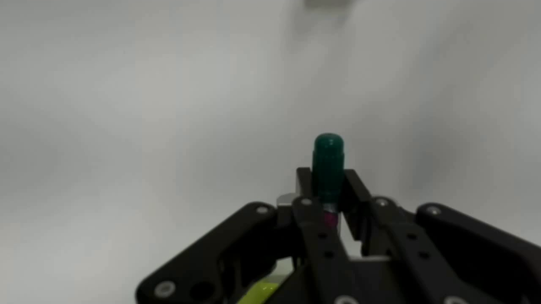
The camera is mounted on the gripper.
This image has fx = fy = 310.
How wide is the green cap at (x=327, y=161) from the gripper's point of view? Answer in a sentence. In reality, the green cap at (x=327, y=161) is 1.6 centimetres wide.
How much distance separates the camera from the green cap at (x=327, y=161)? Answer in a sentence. The green cap at (x=327, y=161) is at a depth of 16.2 centimetres.
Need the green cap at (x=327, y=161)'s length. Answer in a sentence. In real life, the green cap at (x=327, y=161) is about 4.2 centimetres long.
